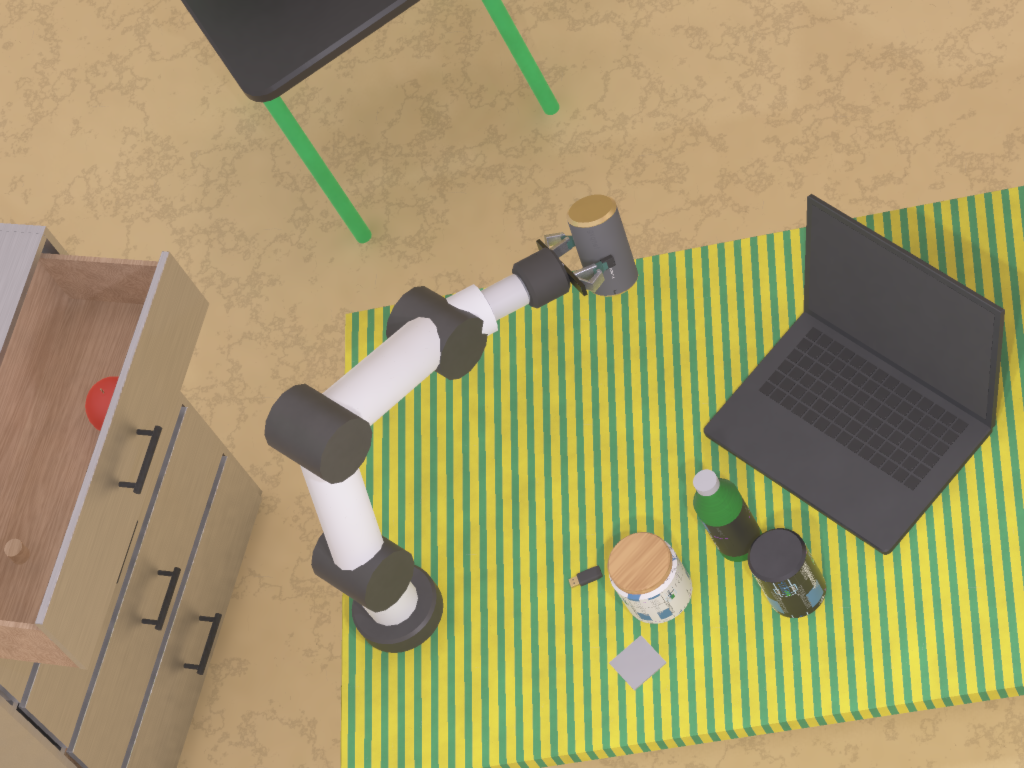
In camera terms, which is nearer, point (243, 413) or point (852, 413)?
point (852, 413)

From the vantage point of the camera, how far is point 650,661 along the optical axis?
437.5cm

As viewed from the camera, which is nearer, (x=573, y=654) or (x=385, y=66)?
(x=573, y=654)

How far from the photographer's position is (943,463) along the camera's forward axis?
14.334 ft

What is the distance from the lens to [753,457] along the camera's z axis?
4.461 m

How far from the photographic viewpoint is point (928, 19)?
5.697m

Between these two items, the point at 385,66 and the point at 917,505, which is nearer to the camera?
the point at 917,505

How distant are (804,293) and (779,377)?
4.53 inches

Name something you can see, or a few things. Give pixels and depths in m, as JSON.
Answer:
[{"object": "bottle", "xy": [724, 515], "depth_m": 4.308}, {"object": "jar", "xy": [649, 578], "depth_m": 4.325}]

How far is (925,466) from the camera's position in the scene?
437.4cm

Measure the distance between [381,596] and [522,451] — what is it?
0.325 metres

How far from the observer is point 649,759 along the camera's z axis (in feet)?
17.070

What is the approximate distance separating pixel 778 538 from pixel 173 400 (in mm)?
1062

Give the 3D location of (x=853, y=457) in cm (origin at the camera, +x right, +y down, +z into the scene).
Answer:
(43.1, 9.3, 441.4)

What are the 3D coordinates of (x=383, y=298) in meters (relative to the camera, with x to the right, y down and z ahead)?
(-0.212, -0.141, 5.772)

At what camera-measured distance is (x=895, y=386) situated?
4.444 m

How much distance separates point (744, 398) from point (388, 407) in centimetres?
49.8

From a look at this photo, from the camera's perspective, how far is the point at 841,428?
4.440 m
